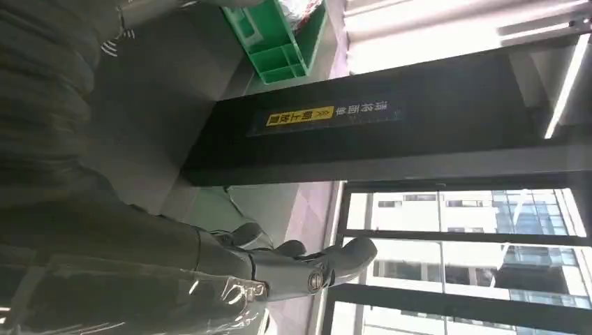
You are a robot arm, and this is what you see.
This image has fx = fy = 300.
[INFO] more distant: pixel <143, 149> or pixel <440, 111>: pixel <143, 149>
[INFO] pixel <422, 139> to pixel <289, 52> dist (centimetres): 40
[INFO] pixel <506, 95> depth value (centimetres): 29
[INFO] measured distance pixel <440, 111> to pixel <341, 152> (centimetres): 11
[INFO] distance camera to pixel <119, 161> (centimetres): 34
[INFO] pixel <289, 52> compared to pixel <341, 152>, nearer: pixel <341, 152>
